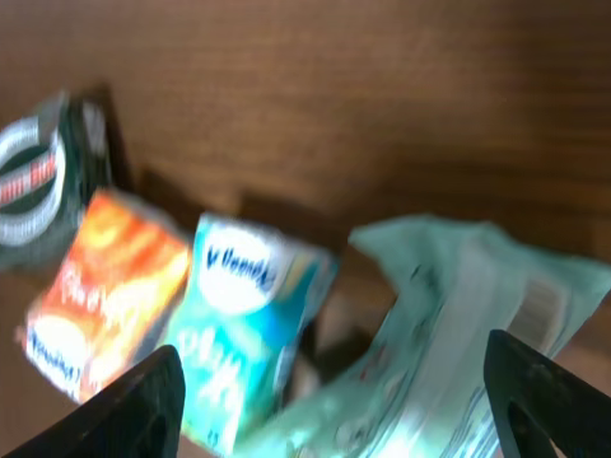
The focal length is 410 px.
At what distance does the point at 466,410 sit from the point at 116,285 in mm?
127

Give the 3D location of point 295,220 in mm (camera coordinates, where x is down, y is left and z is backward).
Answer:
(-3, 4, -171)

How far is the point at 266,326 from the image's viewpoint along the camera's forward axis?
136 millimetres

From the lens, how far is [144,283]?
0.156m

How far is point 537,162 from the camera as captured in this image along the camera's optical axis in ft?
0.471

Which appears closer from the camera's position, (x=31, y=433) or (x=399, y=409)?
(x=399, y=409)

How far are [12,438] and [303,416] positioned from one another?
0.542 feet

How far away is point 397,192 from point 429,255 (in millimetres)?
31

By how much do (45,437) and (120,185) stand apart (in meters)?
0.156

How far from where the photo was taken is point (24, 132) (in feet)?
0.636

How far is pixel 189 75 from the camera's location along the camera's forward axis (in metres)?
0.197

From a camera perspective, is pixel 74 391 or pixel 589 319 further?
pixel 74 391

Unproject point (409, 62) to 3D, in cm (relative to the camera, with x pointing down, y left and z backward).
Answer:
(-6.7, -4.2, -16.3)

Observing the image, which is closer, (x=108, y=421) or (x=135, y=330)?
(x=108, y=421)

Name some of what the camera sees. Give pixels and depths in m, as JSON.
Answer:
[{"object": "blue packet", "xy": [243, 317], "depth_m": 0.137}, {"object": "green tin", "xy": [29, 178], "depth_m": 0.187}, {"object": "mint pouch", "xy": [467, 317], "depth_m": 0.120}]

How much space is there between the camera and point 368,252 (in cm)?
16.0

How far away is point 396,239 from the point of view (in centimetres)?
15.0

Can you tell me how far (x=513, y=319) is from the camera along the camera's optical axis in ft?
0.375
